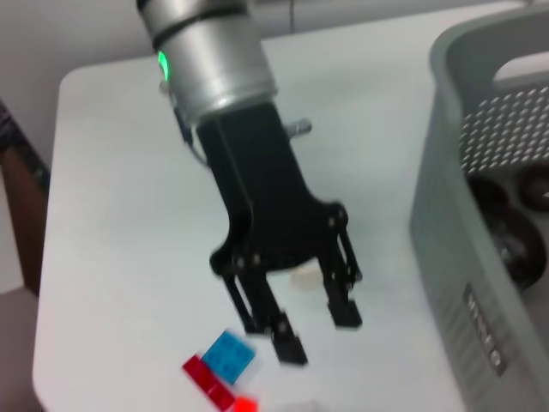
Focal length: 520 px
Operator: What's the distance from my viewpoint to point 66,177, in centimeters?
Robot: Roughly 54.2 cm.
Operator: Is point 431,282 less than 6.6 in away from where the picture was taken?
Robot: No.
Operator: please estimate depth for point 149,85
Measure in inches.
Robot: It's about 24.1 in away.
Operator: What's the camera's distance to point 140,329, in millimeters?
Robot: Point 140,329 sits about 442 mm away.
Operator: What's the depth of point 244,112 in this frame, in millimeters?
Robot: 259 mm.
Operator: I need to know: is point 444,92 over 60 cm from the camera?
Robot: No.
